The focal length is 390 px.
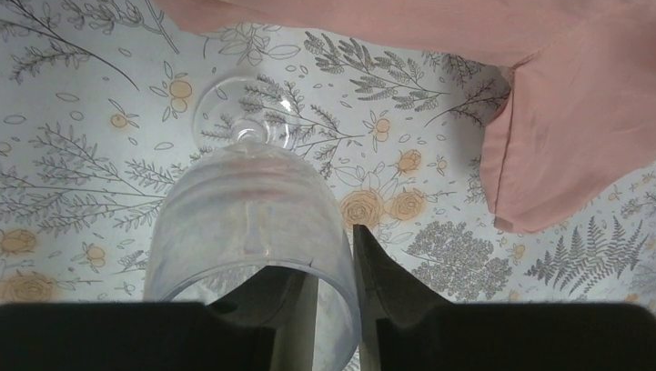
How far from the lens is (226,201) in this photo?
0.391ft

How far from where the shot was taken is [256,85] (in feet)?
0.833

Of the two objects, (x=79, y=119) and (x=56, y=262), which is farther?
(x=56, y=262)

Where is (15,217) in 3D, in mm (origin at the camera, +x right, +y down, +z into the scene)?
(-198, 20, 254)

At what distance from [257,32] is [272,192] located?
153 mm

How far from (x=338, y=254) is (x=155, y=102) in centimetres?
18.1

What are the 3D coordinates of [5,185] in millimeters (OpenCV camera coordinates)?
(-197, 0, 244)

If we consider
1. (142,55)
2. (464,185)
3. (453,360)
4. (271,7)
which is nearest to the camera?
(453,360)

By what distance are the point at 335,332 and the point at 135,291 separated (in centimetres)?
22.5

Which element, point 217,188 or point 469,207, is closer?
point 217,188

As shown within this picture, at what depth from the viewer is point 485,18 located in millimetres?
178

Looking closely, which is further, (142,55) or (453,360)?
(142,55)

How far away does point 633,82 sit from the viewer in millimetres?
261

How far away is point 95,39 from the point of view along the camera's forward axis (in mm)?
223

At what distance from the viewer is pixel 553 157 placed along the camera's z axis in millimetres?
279

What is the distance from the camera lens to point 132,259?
0.284 m

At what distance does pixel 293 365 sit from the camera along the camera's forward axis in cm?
7.9

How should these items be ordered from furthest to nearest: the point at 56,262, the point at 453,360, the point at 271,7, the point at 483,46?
the point at 56,262 > the point at 483,46 > the point at 271,7 > the point at 453,360

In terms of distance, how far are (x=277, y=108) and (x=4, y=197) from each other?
0.177 meters

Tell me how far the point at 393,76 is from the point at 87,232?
235mm

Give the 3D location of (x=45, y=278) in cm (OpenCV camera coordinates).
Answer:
(-19.5, 6.4, 27.5)

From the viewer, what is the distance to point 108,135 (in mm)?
246

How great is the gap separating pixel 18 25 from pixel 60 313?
9.74 inches
